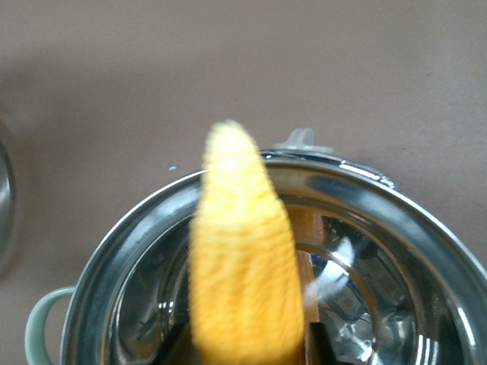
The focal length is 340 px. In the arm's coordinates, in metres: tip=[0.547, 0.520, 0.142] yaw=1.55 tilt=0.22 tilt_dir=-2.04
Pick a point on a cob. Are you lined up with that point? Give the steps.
Cob: pixel (245, 281)
Going straight down, the gripper lands at: (249, 337)
Error right in the picture ≈ 0.000 m
Error up in the picture ≈ 0.028 m
Picture right, in the arm's axes = (cos(yaw), sin(yaw)) = (cos(1.55), sin(1.55)) = (0.021, 1.000)
Picture up, in the arm's axes = (-sin(yaw), cos(yaw)) = (-1.000, 0.021)
Move = error right × picture right + error up × picture up = 0.000 × (0.021, 1.000) + 0.028 × (-1.000, 0.021) = (-0.028, 0.001) m
Target = tip + move = (0.547, 0.520) + (-0.028, 0.001) = (0.519, 0.521) m
Length of the move = √((-0.028)² + 0.001²) = 0.028 m
Lined up (within 0.02 m)? 0.028 ≥ 0.02, so no
